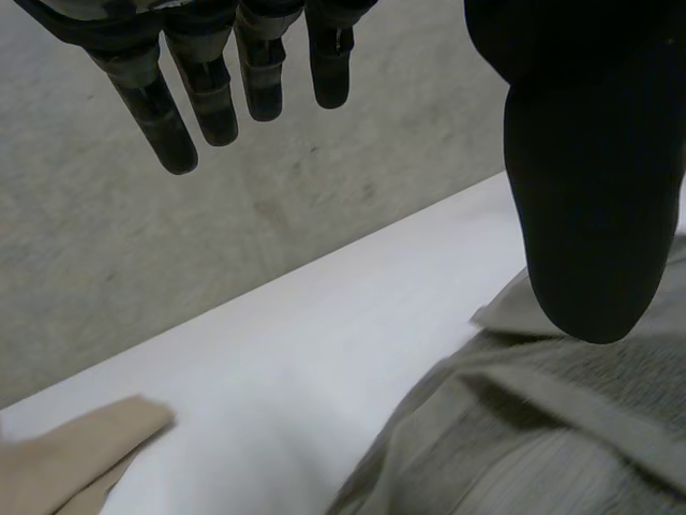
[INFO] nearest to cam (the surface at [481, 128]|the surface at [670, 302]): The surface at [670, 302]
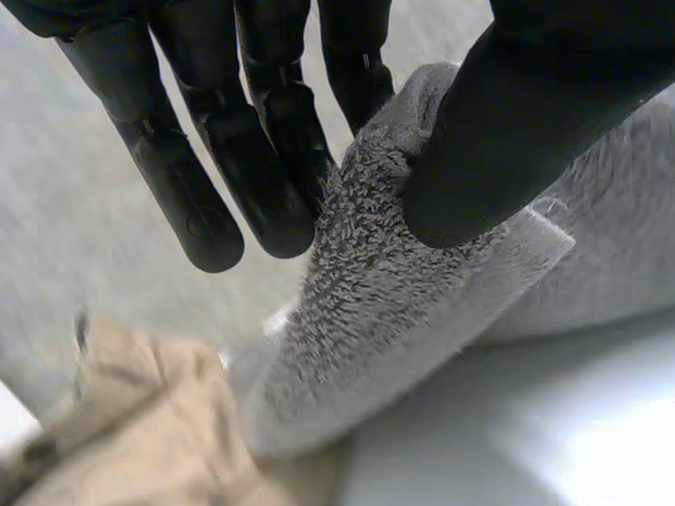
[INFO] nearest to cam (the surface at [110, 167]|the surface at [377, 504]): The surface at [377, 504]
